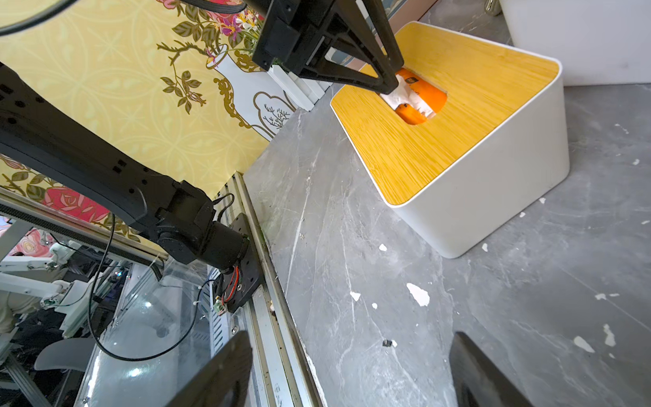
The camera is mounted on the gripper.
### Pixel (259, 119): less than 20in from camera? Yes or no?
no

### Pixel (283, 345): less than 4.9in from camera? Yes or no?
no

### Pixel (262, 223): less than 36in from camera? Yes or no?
yes

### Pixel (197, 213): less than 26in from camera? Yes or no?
yes

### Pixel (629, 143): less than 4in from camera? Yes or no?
no

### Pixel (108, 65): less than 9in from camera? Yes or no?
no

